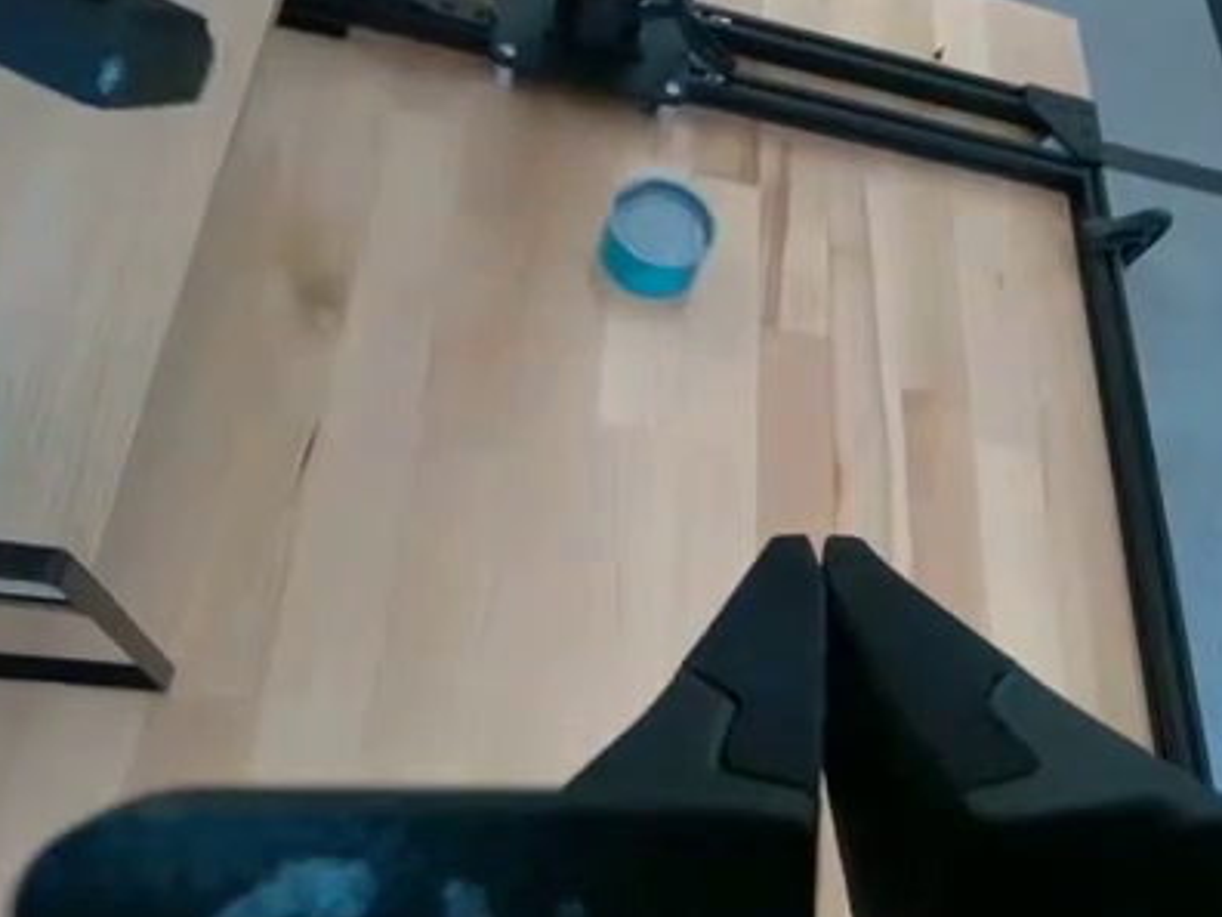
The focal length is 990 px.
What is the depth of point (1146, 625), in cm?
59.4
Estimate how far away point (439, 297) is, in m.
0.56
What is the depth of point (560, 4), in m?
0.64
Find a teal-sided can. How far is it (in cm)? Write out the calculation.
Pixel: (661, 239)
Endpoints: (638, 296), (677, 179)
Size in the image = √((677 - 638)² + (296 - 179)²) = 123 px
Physical size ≈ 7.6 cm
Distance from the camera = focal length × physical size / size in the image = 990 × 7.6 / 123 = 61.2 cm
